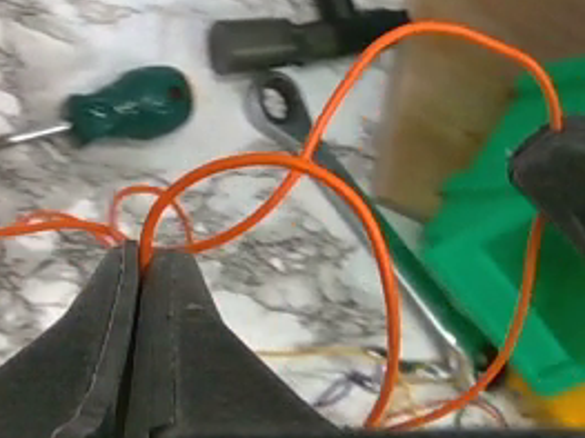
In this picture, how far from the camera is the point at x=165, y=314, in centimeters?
10.9 centimeters.

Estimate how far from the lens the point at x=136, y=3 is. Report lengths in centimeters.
42.3 centimeters.

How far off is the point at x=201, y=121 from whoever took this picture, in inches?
17.3 inches.

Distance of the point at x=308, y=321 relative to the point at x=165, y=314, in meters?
0.361 meters.

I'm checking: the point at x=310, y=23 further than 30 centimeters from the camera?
Yes.

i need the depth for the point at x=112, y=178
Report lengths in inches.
16.0 inches.

